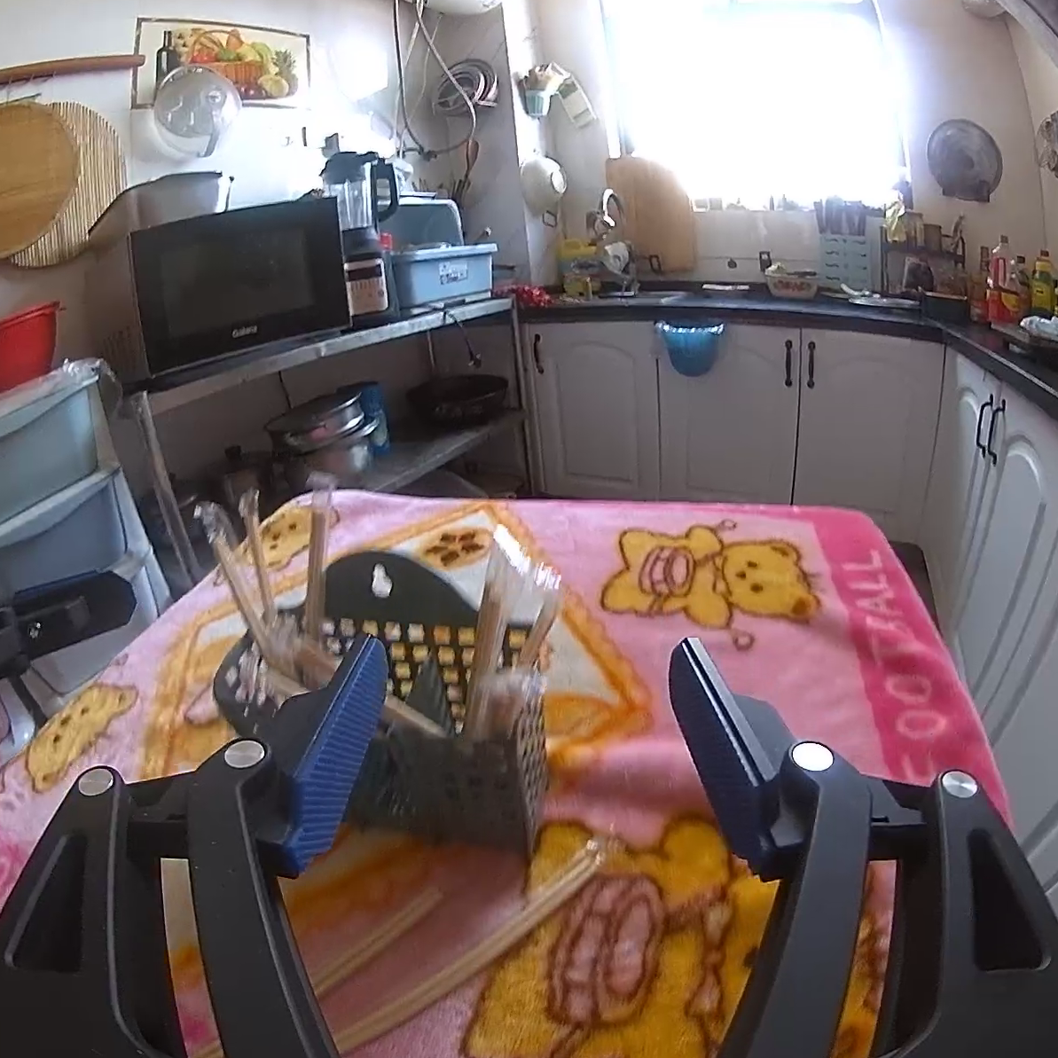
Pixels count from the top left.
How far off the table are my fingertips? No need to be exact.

21 centimeters.

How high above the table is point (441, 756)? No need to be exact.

9 centimeters.

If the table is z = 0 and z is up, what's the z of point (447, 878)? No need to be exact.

0 centimeters.

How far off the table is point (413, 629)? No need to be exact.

11 centimeters.

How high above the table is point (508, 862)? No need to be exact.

0 centimeters.

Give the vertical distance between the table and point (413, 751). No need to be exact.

9 centimeters.

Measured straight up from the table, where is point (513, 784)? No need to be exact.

7 centimeters.

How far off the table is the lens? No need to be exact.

29 centimeters.

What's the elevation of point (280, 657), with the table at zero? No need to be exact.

10 centimeters.

